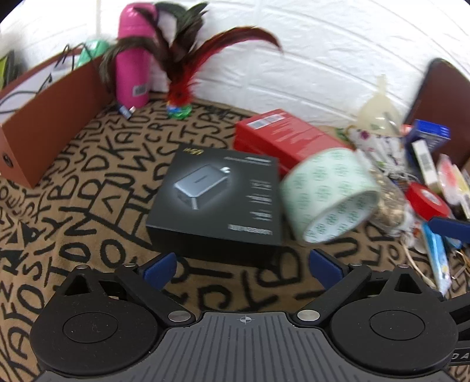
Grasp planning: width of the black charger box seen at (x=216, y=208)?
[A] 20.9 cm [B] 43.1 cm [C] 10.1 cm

[C]

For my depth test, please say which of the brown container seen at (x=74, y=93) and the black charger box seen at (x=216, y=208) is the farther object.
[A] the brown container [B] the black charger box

[A]

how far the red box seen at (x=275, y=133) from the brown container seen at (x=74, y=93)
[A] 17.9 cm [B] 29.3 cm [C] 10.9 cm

[B]

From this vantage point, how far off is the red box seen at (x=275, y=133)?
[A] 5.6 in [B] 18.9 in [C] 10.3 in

[C]

